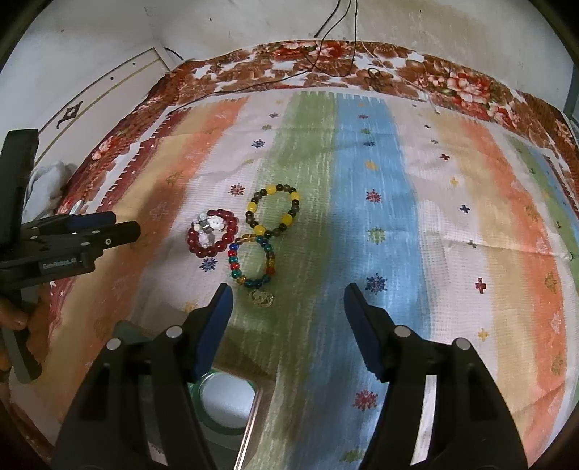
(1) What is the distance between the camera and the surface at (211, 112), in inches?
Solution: The surface at (211, 112) lies at roughly 19.0 inches from the camera.
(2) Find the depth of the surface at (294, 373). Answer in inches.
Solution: The range from the camera to the surface at (294, 373) is 6.9 inches.
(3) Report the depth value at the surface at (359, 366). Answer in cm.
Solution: The surface at (359, 366) appears at a camera distance of 16.8 centimeters.
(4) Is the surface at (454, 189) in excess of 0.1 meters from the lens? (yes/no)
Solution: Yes
